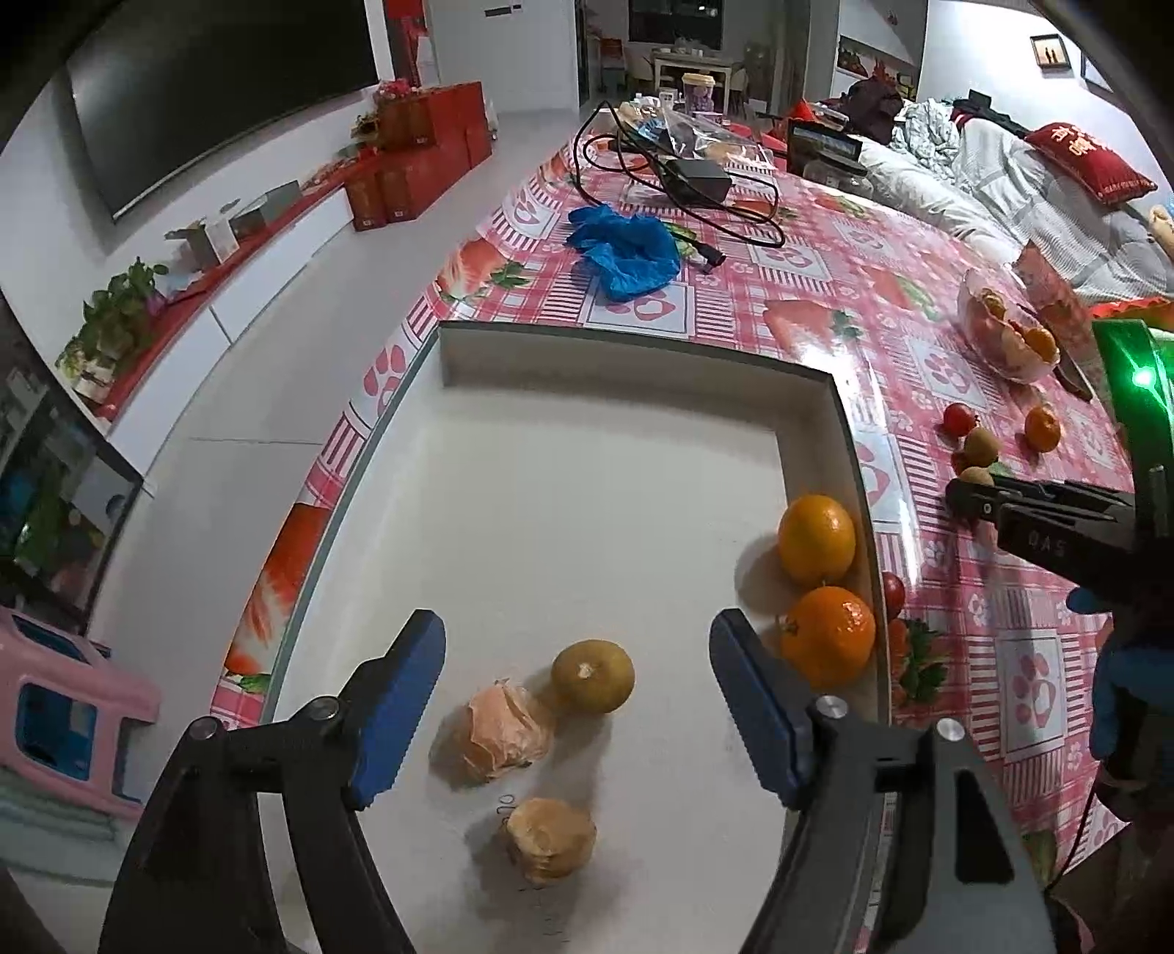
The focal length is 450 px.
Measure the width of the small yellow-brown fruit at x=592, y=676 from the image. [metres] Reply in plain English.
The width across the small yellow-brown fruit at x=592, y=676 works out to 0.028 metres.
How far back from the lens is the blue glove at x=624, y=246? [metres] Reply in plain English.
Along the camera's viewing axis, the blue glove at x=624, y=246 is 0.308 metres out.
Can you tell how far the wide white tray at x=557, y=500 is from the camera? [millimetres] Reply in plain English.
In camera coordinates, the wide white tray at x=557, y=500 has a depth of 196 millimetres.
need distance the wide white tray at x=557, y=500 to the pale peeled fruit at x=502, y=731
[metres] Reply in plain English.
Taking depth into account, the wide white tray at x=557, y=500 and the pale peeled fruit at x=502, y=731 are 0.103 metres apart.
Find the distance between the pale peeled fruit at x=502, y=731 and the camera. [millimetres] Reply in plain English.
The pale peeled fruit at x=502, y=731 has a depth from the camera of 122 millimetres.
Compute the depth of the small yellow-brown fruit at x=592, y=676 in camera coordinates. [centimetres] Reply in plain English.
In this image, the depth of the small yellow-brown fruit at x=592, y=676 is roughly 13.5 centimetres.
